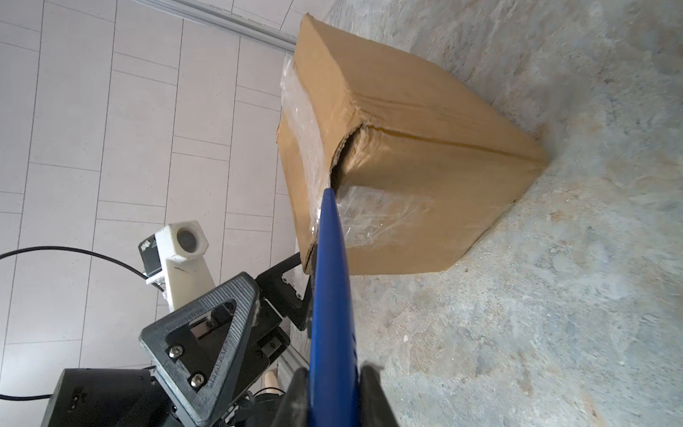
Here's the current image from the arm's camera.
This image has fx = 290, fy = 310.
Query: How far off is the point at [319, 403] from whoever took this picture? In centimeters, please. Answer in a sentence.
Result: Measured from the camera, the point at [319, 403] is 7.0 centimeters away.
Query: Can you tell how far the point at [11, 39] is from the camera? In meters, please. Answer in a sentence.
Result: The distance between the lens and the point at [11, 39] is 0.554 meters.
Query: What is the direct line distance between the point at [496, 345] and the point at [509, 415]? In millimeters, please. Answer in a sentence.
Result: Taking depth into account, the point at [496, 345] and the point at [509, 415] are 48 millimeters apart.
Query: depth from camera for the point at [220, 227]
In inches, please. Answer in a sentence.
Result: Along the camera's viewing axis, the point at [220, 227] is 28.2 inches out.
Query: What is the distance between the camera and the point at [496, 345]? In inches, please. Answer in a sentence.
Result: Relative to the camera, the point at [496, 345] sits at a depth of 9.8 inches.
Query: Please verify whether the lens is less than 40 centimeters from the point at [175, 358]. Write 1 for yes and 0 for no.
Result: 1
